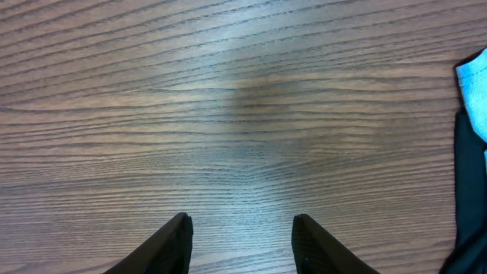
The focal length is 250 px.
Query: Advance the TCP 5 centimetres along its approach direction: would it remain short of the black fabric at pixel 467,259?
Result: Yes.
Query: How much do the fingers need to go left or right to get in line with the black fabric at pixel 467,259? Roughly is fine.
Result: 20 centimetres to the right.
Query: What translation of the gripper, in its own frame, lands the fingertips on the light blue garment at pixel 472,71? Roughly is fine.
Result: 16 centimetres to the right, then 4 centimetres up, then 10 centimetres forward.
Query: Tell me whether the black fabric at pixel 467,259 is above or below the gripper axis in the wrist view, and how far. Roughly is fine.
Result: 12 centimetres down.
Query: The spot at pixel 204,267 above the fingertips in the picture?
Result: No.
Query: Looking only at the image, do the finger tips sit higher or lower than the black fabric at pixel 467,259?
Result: Higher.
